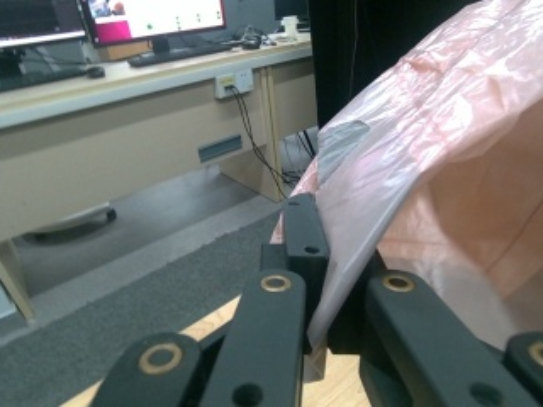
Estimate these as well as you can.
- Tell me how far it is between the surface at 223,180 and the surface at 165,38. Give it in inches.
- around 32.7 inches
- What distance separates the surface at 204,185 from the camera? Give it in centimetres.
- around 212.8 centimetres
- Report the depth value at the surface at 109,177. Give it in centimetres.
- around 134.0 centimetres
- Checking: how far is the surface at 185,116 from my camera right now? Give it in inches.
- around 56.2 inches
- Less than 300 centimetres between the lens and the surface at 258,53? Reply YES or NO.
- YES
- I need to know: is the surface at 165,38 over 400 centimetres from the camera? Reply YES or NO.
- NO
